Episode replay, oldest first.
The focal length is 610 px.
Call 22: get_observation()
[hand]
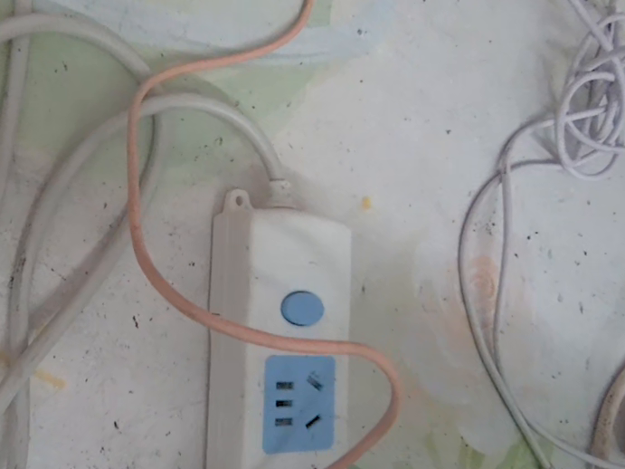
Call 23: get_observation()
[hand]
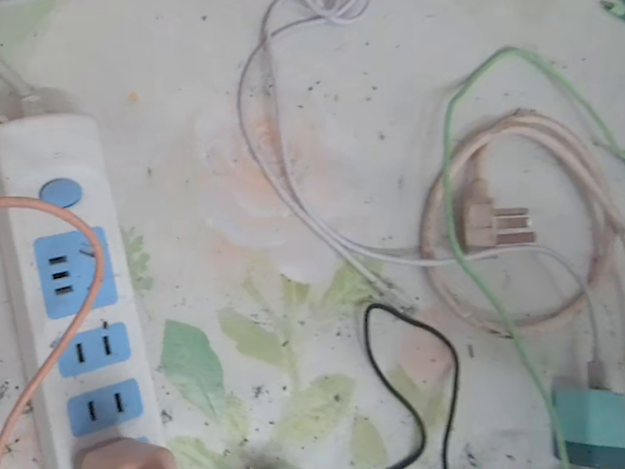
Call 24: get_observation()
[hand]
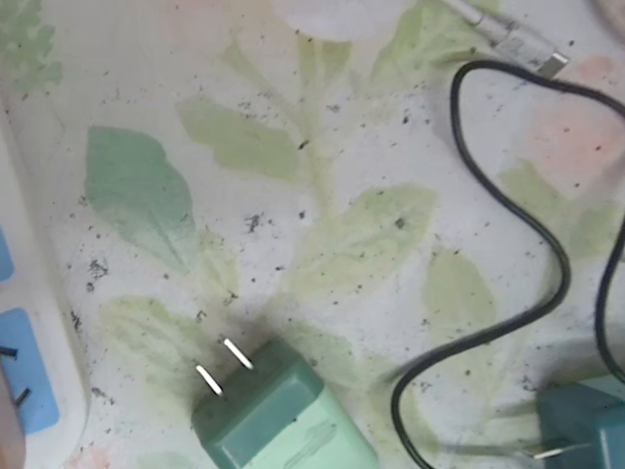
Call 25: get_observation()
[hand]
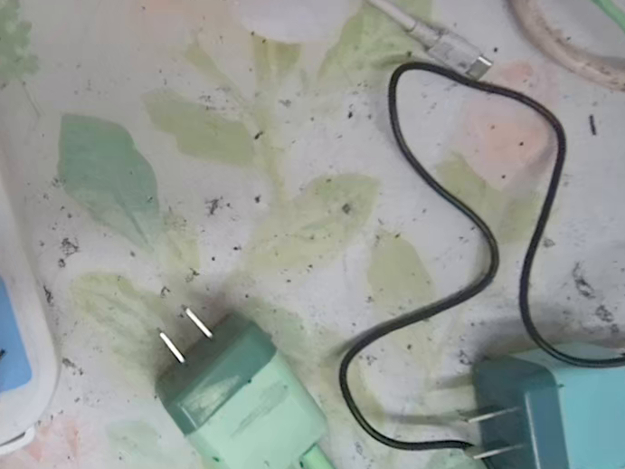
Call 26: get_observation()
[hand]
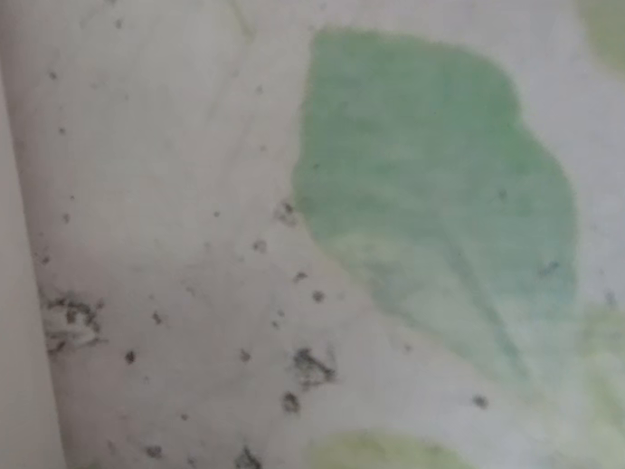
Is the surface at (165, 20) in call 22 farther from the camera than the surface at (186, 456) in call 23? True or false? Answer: false
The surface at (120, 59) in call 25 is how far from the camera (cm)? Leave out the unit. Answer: 21.1
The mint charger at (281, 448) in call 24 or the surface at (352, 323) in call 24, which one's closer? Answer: mint charger at (281, 448) in call 24
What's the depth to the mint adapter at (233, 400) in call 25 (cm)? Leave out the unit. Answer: 20.2
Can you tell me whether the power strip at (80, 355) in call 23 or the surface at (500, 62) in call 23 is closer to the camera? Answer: power strip at (80, 355) in call 23
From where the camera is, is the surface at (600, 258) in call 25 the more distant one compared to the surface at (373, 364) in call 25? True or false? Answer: true
